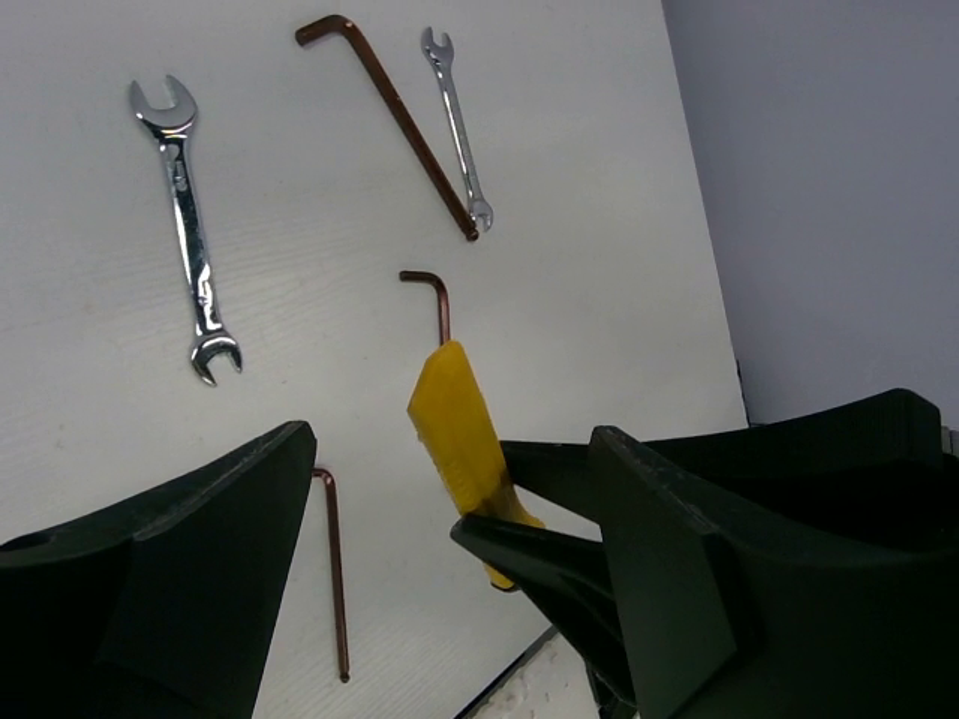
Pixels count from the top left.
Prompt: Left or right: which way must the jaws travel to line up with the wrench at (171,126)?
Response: left

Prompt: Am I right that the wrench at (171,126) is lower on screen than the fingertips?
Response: no

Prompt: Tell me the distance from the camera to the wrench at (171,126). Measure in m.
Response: 0.281 m

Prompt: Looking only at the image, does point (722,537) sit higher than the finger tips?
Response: no

